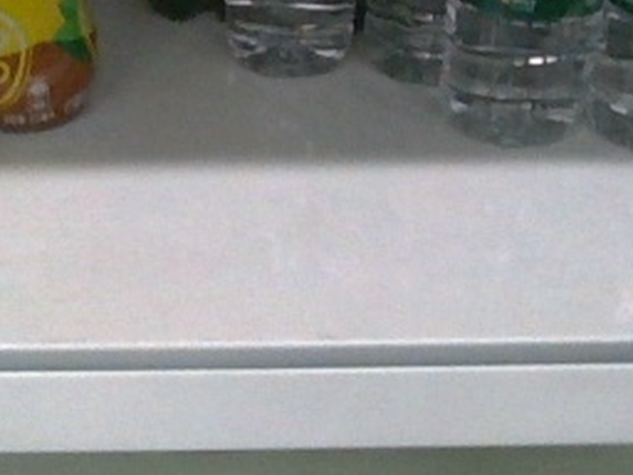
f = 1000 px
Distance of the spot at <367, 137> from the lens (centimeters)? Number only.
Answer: 44.0
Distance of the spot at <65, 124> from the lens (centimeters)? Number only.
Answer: 44.1
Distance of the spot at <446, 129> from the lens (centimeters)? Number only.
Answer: 44.8
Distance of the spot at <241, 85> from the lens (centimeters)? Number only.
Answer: 47.9
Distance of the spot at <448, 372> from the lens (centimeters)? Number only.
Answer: 32.9
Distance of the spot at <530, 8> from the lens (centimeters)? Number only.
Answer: 39.6
